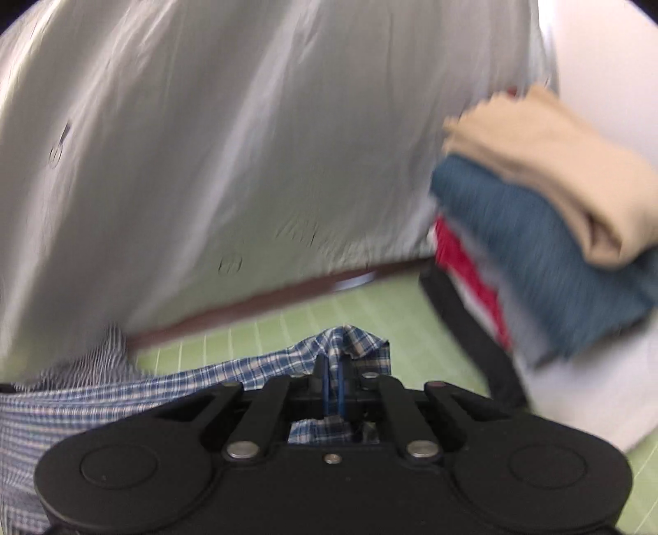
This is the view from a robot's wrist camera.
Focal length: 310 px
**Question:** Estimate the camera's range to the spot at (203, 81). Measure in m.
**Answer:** 0.230

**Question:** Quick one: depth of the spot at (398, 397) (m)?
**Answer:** 0.082

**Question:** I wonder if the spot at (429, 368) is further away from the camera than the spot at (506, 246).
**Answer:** yep

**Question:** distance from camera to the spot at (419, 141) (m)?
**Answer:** 0.329

